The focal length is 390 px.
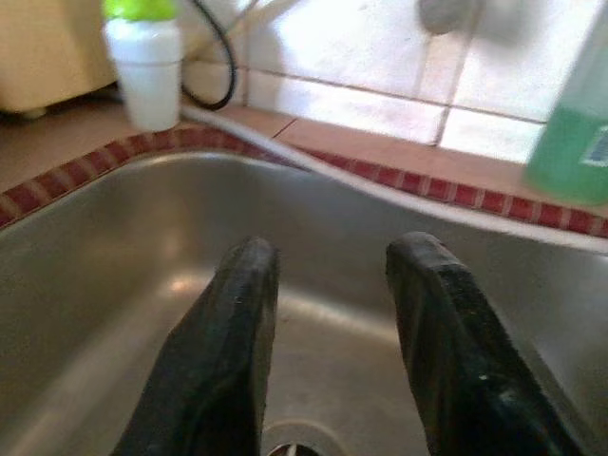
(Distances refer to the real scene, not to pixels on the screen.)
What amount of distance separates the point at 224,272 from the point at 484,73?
12.10 inches

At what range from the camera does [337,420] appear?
11.68 inches

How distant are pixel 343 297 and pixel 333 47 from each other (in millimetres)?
221

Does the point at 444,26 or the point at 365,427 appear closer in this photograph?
the point at 444,26

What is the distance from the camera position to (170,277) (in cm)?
35.0

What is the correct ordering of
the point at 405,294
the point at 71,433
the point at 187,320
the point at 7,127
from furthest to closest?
the point at 7,127 > the point at 71,433 > the point at 405,294 > the point at 187,320

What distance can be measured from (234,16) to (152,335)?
0.960ft

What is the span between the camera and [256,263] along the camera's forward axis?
7.9 centimetres

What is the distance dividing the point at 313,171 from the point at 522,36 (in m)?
0.186

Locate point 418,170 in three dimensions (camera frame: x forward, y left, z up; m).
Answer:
(0.306, -0.091, 0.042)

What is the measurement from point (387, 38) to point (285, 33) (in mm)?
90

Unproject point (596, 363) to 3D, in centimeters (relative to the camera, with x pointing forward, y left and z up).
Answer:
(26.1, -20.1, -9.6)

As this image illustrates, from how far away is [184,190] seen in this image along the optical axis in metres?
0.317

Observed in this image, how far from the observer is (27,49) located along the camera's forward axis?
266mm

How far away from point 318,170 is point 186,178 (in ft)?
0.360

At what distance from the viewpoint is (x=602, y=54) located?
0.239m

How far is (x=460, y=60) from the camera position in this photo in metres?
0.305

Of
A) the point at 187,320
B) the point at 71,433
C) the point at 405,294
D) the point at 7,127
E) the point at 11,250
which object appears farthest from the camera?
the point at 7,127

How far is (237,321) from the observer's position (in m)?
0.063

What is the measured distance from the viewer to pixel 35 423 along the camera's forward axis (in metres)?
0.250

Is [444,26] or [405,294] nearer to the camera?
[405,294]

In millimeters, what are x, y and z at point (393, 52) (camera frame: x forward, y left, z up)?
(318, -75, 143)

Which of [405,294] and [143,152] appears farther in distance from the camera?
[143,152]
